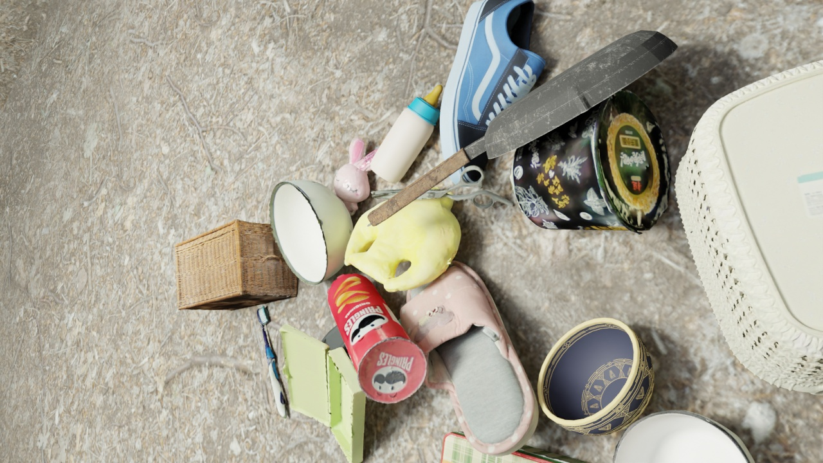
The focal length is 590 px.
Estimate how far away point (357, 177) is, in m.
0.84
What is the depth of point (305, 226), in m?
0.81
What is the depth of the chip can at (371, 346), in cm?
70.3
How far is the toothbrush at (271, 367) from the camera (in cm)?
92.3
